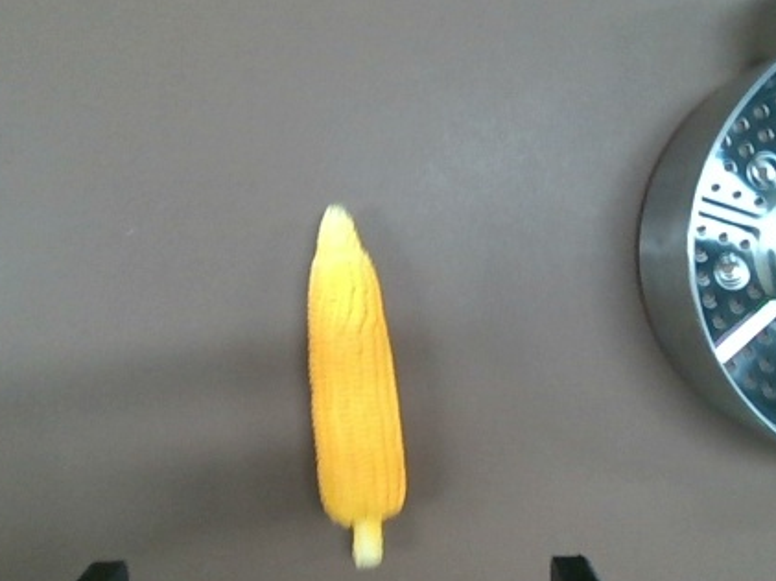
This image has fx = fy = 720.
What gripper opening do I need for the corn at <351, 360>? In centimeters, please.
4.6cm.
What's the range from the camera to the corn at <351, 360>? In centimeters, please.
39.3cm.
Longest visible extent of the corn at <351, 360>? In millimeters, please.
212mm.
